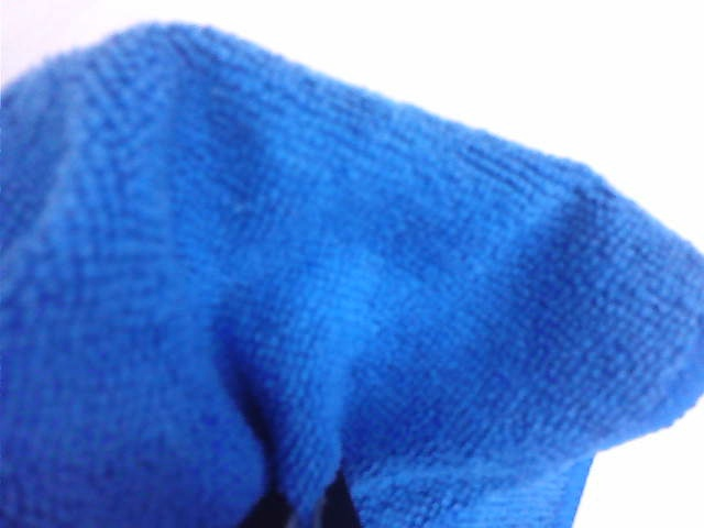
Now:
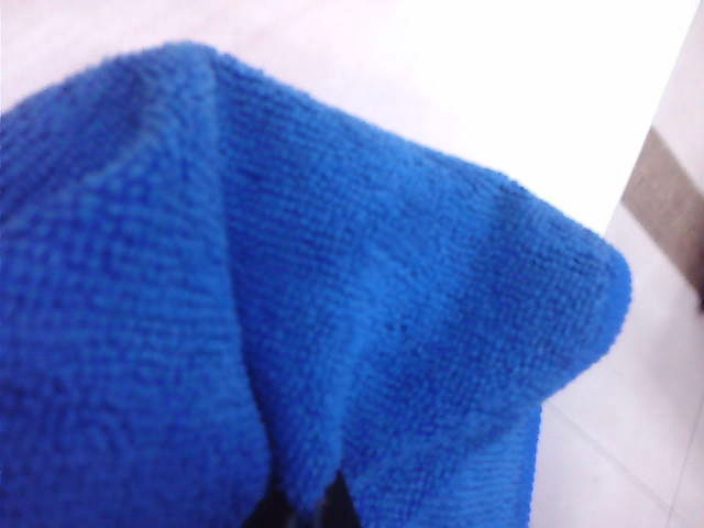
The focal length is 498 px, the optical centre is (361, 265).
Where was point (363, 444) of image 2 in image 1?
moved
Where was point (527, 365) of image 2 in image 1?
moved
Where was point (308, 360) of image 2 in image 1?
moved
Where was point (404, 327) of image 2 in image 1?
moved
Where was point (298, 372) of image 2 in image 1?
moved
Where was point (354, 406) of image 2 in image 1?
moved
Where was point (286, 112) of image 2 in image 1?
moved
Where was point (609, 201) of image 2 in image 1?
out of view
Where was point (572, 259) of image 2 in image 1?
moved
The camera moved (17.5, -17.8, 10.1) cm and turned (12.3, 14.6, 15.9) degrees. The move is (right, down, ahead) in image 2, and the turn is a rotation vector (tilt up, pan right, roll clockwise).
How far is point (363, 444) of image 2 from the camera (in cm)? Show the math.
Same point in image 1: it moved, so can't triangulate
Depth by eye ~ 8.7 cm
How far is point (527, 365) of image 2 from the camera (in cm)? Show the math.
Same point in image 1: it moved, so can't triangulate
Depth by eye ~ 8.8 cm
